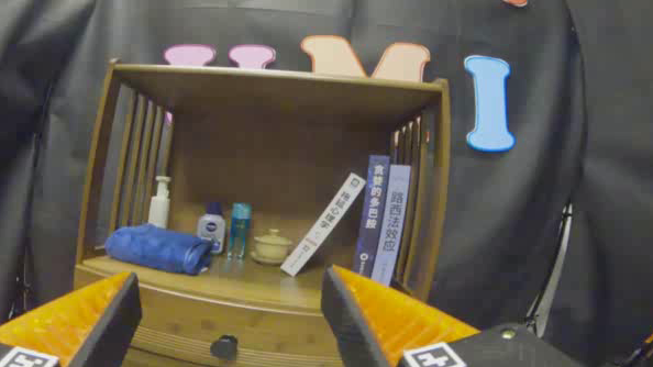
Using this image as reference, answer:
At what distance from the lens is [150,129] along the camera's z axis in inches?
26.86

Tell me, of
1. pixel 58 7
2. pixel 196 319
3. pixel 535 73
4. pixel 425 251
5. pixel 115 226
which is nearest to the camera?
pixel 196 319

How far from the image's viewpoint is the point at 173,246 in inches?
21.70

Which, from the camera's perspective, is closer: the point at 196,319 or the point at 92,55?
the point at 196,319

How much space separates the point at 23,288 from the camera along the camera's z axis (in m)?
0.716

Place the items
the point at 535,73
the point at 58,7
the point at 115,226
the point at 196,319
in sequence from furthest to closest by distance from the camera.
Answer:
the point at 535,73
the point at 58,7
the point at 115,226
the point at 196,319

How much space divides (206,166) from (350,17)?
0.610 m

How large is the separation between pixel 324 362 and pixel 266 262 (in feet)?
1.005

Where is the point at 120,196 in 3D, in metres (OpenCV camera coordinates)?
(-0.371, 0.036, 0.581)

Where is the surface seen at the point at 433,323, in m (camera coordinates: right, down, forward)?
(0.038, 0.054, 0.109)

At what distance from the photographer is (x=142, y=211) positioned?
690 millimetres

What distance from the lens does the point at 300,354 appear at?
0.472m

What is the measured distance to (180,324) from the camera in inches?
18.08

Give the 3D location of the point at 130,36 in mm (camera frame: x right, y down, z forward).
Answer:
(-556, -488, 849)

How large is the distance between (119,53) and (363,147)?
743 millimetres

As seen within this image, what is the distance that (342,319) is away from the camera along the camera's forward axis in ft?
0.420

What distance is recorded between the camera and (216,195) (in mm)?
826

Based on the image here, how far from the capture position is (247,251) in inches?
32.05

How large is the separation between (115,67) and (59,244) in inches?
22.93

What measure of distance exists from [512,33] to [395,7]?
41.9 cm

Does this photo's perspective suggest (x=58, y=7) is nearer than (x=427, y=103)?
No

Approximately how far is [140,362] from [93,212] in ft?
0.965

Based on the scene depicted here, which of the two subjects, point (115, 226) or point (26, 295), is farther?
point (26, 295)
